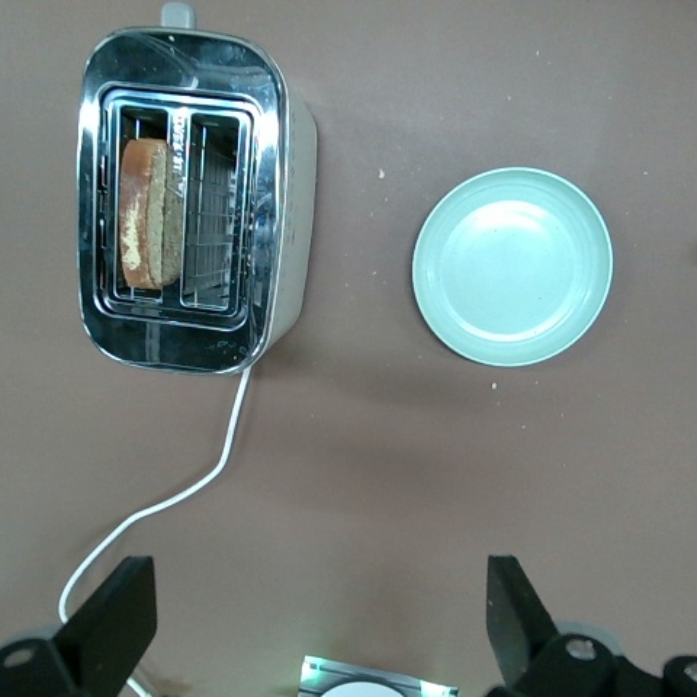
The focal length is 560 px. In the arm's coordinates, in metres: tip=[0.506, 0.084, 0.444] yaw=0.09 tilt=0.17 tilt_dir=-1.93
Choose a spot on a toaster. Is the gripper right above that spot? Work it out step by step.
Toaster: pixel (283, 174)
Where the gripper would land: (380, 311)
Gap right in the picture ≈ -0.063 m
Gap up in the picture ≈ 0.130 m
Picture right, in the arm's axes = (cos(yaw), sin(yaw)) = (cos(0.09), sin(0.09)) = (0.996, 0.090)
Picture up, in the arm's axes = (-sin(yaw), cos(yaw)) = (-0.090, 0.996)
Move = gap right * picture right + gap up * picture up = -0.063 * (0.996, 0.090) + 0.130 * (-0.090, 0.996) = (-0.074, 0.124) m
Target = tip + move = (0.506, 0.084) + (-0.074, 0.124) = (0.432, 0.208) m
Distance to move = sqrt((-0.074)^2 + 0.124^2) = 0.144 m
Lined up (within 0.02 m)? 0.144 >= 0.02, so no
